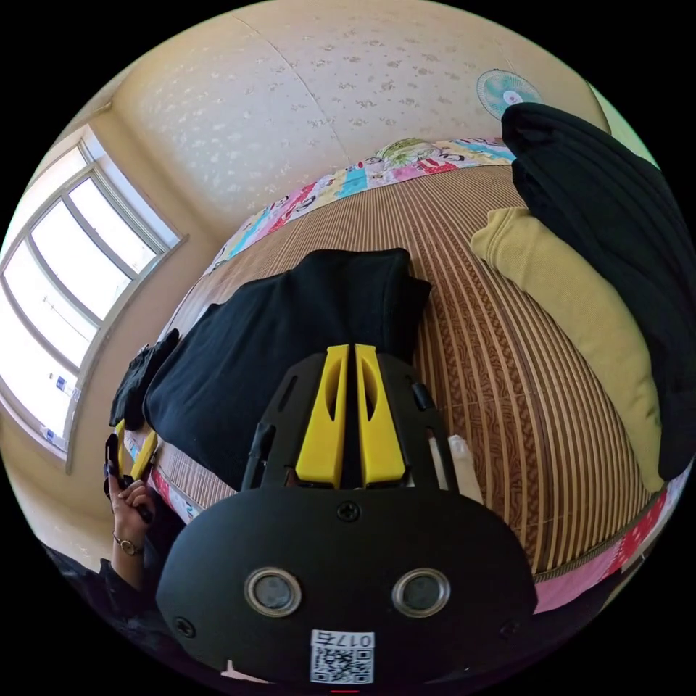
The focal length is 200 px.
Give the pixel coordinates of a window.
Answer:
[72,291]

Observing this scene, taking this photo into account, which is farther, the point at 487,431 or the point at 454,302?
the point at 454,302

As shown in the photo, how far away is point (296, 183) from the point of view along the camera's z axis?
115.4cm

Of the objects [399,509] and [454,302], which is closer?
[399,509]

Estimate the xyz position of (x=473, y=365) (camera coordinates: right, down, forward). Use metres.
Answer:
(0.118, 0.009, 0.167)

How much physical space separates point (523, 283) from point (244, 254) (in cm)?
91.7

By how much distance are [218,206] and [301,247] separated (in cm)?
162.8

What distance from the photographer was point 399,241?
0.329 metres

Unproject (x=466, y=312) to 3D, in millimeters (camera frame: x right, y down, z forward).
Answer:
(132, -48, 199)

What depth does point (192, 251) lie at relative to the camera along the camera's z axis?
1.305 m

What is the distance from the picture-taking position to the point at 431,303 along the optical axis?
0.228 metres

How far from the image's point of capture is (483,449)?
0.416ft

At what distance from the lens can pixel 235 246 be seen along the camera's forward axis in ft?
3.222

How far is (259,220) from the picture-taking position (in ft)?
3.621

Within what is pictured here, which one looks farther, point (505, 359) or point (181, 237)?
point (181, 237)

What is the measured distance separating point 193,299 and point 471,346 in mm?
1056

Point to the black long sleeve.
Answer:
[291,341]

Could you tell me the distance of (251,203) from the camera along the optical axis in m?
1.285

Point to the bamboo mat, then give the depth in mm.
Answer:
(494, 378), 151 mm

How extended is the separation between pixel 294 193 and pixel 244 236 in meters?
0.533

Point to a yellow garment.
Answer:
(581, 306)
